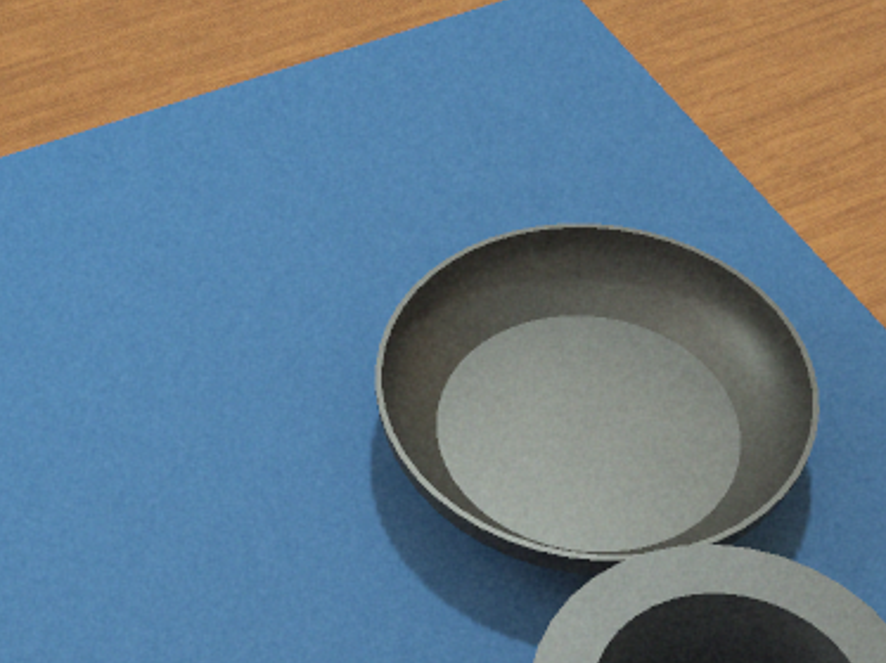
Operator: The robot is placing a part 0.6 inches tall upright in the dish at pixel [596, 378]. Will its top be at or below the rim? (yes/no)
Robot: Yes
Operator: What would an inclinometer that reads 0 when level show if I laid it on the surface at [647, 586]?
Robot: 0°
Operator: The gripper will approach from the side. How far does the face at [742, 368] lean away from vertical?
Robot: 53°
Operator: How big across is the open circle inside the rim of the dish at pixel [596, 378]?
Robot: 5.5 inches
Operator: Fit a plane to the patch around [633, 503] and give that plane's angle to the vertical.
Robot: 90°
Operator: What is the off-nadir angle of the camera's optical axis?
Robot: 42°
